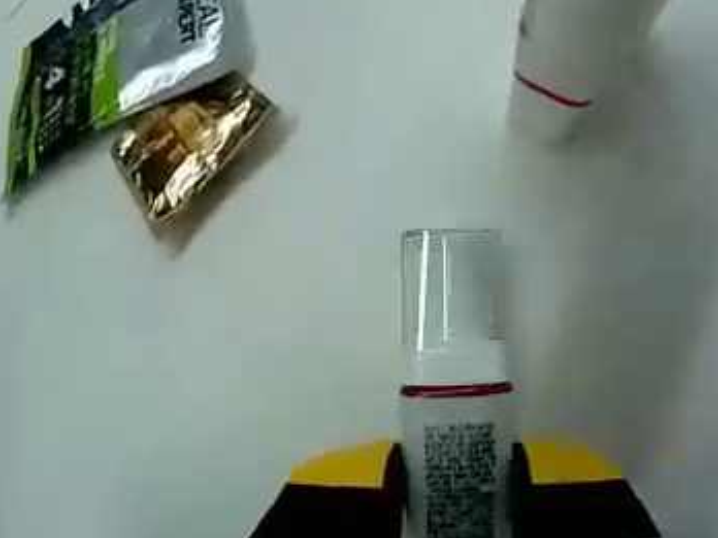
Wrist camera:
distance from camera to point (426, 81)?

14.5 cm

distance from camera to point (694, 13)?

12.9 cm

distance from camera to point (578, 473)?

7.7 cm

distance from camera to point (333, 269)?

14.1 cm

distance from camera to point (601, 205)?

12.8 cm

distance from camera to point (683, 7)?

13.1 cm

Along the viewing direction, how far away is point (393, 217)?

14.0 cm

Measure how far point (578, 473) and point (683, 7) are from each other.

20.1 cm

